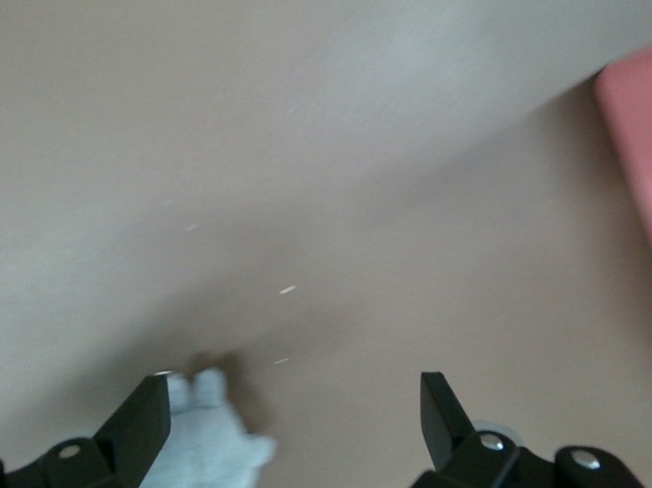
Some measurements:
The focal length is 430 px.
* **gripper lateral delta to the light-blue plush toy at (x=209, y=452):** 58 millimeters left.
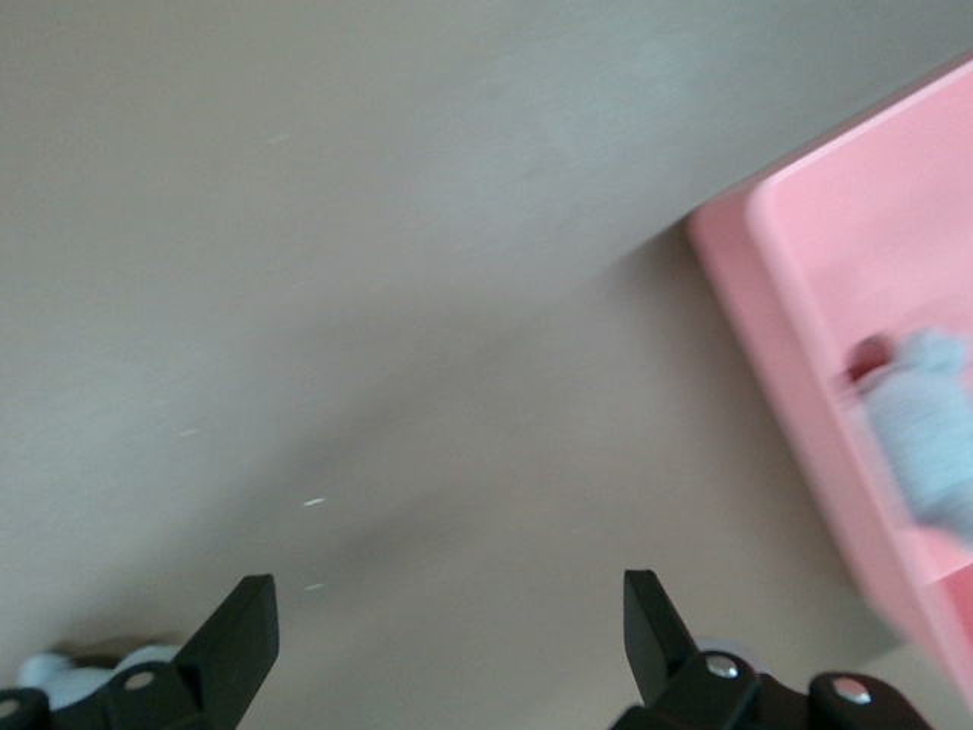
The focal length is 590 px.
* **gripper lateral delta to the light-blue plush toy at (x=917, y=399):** 242 millimeters right.
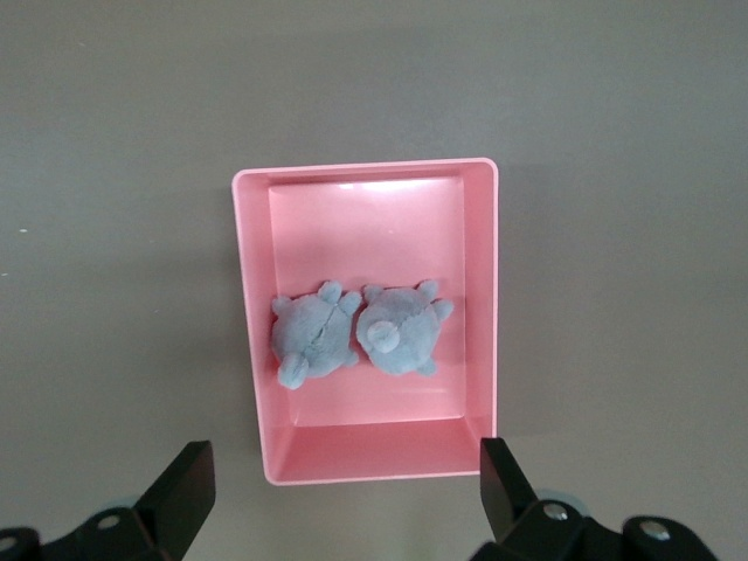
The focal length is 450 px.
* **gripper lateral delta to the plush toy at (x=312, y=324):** 53 millimeters left.
